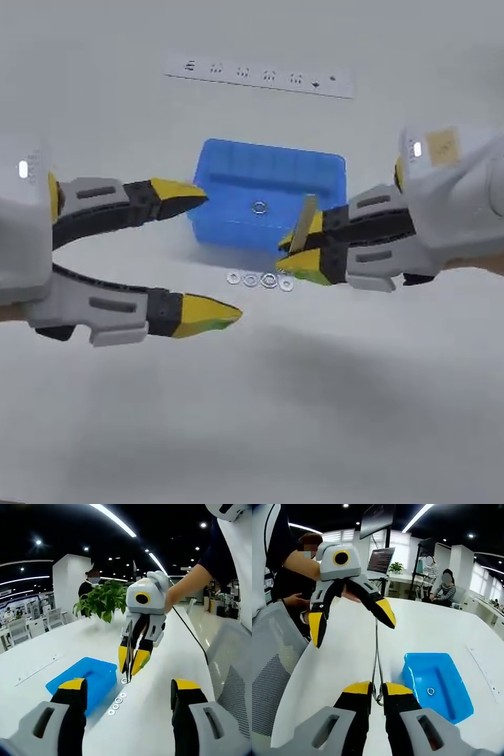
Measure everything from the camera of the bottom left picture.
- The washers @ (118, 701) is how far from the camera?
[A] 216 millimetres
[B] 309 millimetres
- A
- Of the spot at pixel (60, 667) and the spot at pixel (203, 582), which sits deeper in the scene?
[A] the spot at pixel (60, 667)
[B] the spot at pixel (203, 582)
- A
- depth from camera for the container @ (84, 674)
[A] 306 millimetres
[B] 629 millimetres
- A
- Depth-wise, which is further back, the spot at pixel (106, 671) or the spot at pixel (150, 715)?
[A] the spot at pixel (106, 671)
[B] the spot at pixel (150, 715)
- A
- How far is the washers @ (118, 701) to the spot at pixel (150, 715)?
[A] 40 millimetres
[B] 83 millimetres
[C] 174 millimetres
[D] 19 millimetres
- B
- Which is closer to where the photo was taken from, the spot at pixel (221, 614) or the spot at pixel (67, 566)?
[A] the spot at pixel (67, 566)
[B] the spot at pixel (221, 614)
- A
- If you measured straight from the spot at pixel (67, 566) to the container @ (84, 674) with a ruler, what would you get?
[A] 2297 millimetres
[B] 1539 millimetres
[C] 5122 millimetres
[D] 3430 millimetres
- D
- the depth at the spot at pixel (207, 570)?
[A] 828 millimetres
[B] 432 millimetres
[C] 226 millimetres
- C
